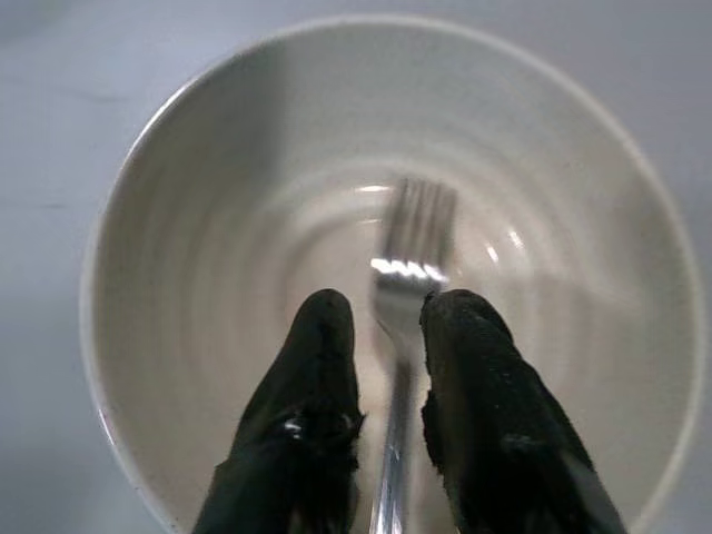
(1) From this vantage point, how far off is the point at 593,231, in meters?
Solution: 0.150 meters
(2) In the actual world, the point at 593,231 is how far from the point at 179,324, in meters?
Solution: 0.136 meters
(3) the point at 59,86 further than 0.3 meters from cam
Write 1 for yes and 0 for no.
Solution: 0
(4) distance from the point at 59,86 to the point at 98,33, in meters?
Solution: 0.029 meters
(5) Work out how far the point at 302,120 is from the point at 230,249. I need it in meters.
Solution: 0.049 meters
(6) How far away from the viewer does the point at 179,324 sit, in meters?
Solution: 0.134 meters
